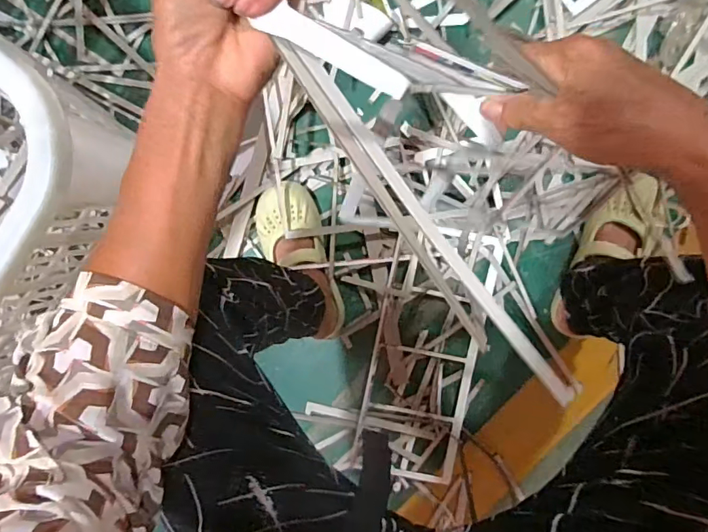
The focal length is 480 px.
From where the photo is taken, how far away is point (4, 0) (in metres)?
0.79

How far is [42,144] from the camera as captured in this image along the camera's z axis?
387 mm

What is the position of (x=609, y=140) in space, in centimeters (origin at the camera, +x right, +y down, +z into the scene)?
(13.4, -6.5, 25.3)

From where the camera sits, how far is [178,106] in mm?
258

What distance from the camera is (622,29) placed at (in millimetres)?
707

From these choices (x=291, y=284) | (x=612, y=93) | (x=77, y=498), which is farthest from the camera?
(x=291, y=284)

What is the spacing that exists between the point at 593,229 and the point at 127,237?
0.63 meters

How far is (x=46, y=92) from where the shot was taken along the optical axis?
38.7 centimetres

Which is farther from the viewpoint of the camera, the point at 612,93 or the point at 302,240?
the point at 302,240

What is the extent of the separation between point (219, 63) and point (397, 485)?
0.70m

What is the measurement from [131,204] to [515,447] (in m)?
0.72

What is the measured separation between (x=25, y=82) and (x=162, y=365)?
0.903 ft

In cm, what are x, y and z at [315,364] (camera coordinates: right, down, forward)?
(-6.4, 16.3, 79.3)

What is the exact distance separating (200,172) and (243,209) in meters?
0.50

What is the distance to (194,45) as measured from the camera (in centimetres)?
24.9

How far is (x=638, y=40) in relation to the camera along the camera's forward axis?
68.9 cm

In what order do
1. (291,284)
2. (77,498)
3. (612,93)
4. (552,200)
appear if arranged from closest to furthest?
(77,498), (612,93), (291,284), (552,200)

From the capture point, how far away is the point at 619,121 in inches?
9.66

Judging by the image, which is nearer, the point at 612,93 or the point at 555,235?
the point at 612,93

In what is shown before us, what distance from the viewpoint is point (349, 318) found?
79.2 centimetres

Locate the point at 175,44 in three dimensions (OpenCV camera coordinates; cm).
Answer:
(-9.3, -11.5, 24.7)

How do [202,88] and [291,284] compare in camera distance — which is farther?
[291,284]

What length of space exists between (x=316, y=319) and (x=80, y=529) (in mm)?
446
